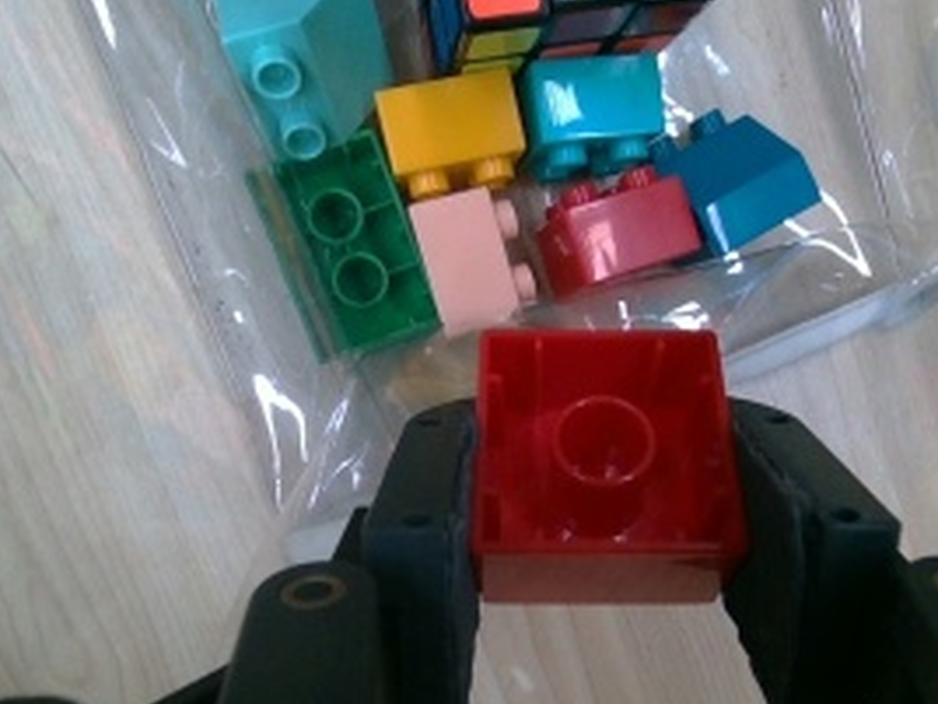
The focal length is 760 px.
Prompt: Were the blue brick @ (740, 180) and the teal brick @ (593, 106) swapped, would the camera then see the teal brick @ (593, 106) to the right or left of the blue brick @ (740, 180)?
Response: right

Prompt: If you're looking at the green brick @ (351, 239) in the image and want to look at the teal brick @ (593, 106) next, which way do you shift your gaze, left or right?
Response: right

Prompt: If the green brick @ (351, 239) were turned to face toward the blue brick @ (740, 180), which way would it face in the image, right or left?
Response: right

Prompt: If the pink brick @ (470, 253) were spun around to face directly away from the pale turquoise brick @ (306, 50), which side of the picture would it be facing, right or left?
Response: right

